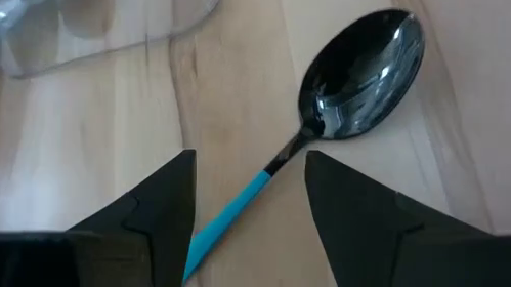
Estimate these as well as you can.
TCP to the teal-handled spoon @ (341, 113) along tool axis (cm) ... 1.6
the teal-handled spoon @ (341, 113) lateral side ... right
